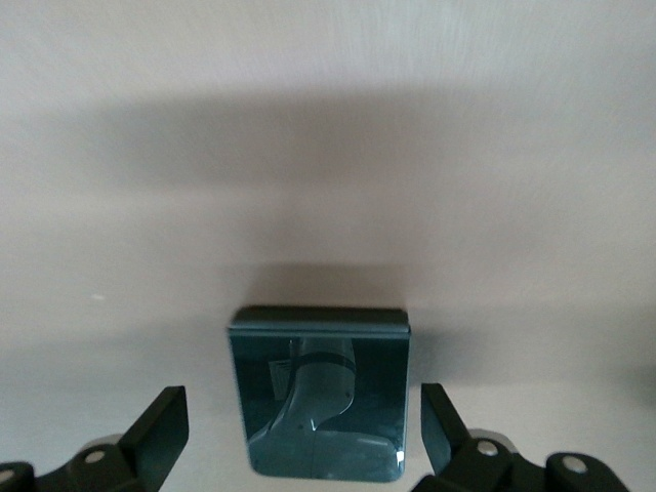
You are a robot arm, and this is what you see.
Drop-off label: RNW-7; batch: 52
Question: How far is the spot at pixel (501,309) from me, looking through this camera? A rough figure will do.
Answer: Roughly 16cm.

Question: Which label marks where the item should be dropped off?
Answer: The drop-off label is RNW-7.

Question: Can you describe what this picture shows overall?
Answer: A shiny, dark blue-green object is seen against a smooth, pale surface with soft shadows. Two black gripper fingers reach in from the lower corners, one on each side of it.

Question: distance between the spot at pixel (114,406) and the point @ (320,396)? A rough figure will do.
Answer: It comes to 11cm.

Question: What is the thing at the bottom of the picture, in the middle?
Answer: It is a dark, glossy, roughly rectangular object with rounded corners.

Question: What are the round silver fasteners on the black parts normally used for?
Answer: Holding parts together

